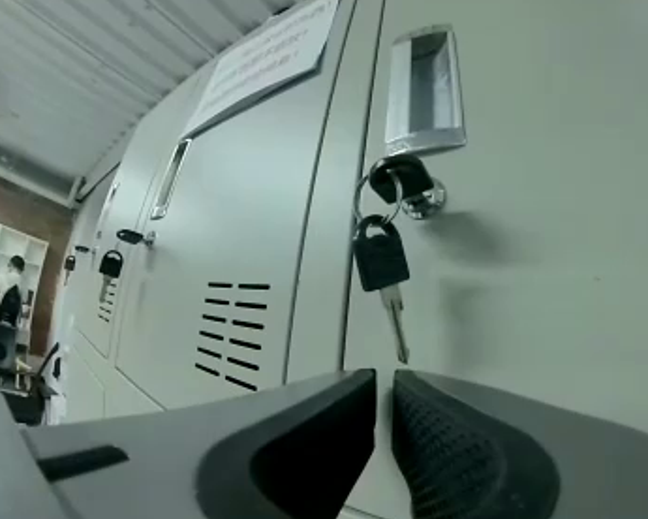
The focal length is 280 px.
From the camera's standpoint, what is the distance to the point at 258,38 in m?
0.31

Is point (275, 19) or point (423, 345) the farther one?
point (275, 19)

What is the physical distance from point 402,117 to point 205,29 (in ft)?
6.05

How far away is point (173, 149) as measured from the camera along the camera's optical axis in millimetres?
343

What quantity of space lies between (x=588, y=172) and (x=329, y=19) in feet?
0.87

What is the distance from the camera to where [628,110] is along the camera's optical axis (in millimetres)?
67

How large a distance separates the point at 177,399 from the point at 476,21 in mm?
329

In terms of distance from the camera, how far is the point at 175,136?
358 millimetres

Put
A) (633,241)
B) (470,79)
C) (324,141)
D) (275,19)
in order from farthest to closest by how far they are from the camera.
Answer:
(275,19) → (324,141) → (470,79) → (633,241)

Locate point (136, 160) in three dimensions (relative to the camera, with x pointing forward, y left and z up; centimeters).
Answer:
(46.0, 33.6, 16.3)

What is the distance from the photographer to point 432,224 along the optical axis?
0.376 feet

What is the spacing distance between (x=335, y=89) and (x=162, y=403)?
27.1 centimetres

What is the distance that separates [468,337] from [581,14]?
0.623 ft

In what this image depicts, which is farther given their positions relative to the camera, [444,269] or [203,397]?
[203,397]

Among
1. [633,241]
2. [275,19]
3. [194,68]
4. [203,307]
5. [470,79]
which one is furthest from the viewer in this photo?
[194,68]

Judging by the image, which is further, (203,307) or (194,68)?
(194,68)

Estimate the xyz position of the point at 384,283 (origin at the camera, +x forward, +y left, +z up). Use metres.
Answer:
(0.101, -0.021, -0.009)

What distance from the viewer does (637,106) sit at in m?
0.06

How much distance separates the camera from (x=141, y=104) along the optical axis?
6.672 feet

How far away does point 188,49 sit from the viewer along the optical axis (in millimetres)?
1479

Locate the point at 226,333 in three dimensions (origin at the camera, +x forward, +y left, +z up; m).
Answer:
(0.179, 0.062, -0.046)

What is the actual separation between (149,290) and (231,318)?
0.14m

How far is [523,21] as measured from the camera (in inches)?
4.16
